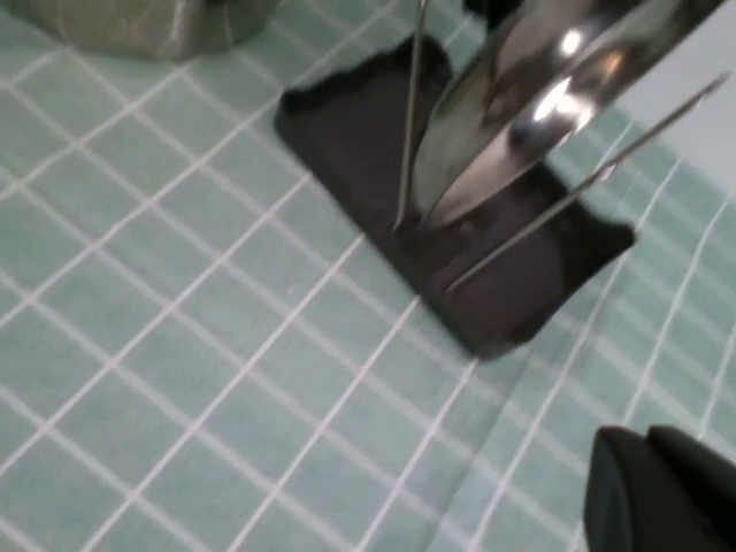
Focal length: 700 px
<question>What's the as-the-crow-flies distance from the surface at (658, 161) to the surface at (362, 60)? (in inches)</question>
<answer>Estimated: 9.6 inches.</answer>
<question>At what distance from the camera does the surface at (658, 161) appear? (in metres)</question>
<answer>Roughly 0.539 metres from the viewpoint.</answer>
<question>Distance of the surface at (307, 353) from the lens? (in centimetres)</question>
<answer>Roughly 36.5 centimetres.</answer>
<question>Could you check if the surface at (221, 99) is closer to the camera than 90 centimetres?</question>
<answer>Yes.</answer>
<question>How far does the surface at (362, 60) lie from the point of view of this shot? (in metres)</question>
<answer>About 0.471 metres from the camera.</answer>
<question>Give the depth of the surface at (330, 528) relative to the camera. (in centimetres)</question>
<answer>Depth: 33.1 centimetres.</answer>
